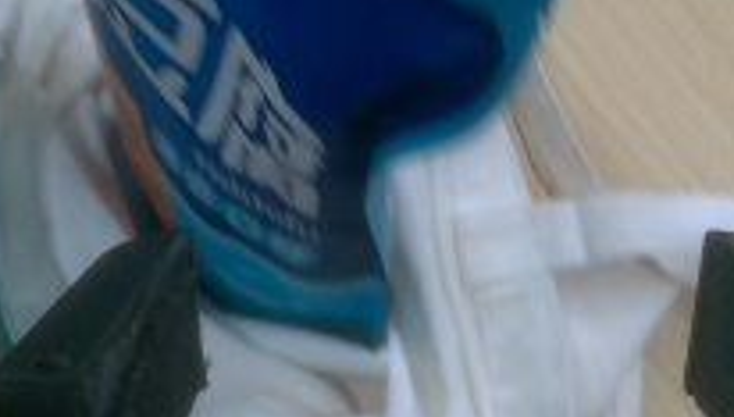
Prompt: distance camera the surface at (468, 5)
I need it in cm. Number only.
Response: 13.5

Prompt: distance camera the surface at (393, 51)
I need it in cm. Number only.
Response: 14.8

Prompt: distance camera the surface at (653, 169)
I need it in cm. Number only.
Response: 34.5

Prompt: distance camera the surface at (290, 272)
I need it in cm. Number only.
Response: 22.0

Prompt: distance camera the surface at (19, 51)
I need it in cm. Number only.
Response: 28.2

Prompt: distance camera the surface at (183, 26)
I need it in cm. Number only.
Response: 16.8

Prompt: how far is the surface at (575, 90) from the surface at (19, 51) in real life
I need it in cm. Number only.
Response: 23.7

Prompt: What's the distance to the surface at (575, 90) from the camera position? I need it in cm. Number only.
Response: 36.1

